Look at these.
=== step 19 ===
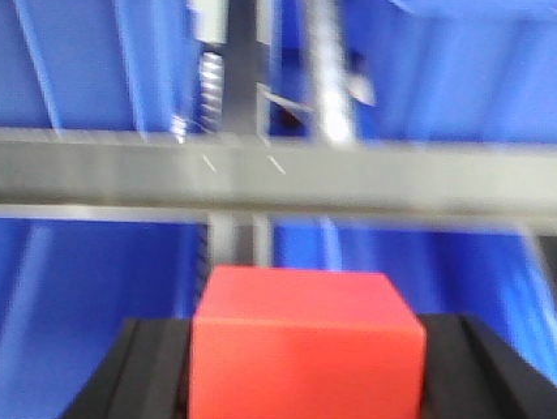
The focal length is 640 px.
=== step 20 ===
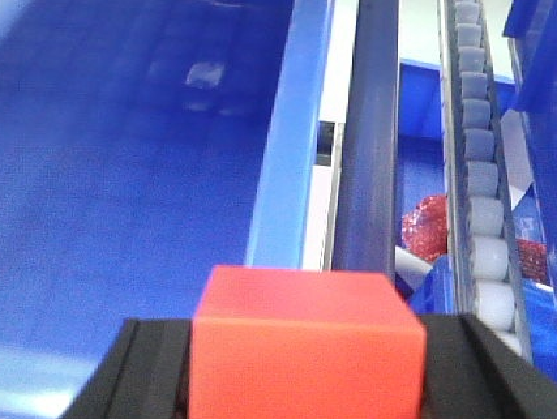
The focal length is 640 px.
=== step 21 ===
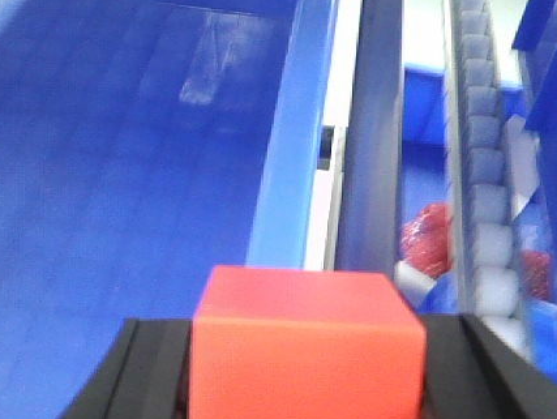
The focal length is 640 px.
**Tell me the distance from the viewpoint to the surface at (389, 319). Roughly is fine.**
0.09 m.

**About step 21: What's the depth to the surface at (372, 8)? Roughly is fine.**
0.58 m.

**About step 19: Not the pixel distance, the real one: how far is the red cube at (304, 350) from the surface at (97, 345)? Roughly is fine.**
1.00 m.

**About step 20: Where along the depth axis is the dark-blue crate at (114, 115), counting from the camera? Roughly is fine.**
0.50 m.

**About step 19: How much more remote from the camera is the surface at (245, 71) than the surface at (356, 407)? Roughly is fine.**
0.48 m.

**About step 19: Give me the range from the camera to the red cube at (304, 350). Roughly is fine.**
0.10 m.

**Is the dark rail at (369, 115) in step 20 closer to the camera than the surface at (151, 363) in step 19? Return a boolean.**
False

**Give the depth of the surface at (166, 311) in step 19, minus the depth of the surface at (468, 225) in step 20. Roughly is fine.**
0.61 m.

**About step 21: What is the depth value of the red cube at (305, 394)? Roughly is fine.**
0.09 m.

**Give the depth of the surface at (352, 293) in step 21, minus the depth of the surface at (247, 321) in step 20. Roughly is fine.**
0.02 m.

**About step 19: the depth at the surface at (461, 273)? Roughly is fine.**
1.01 m.

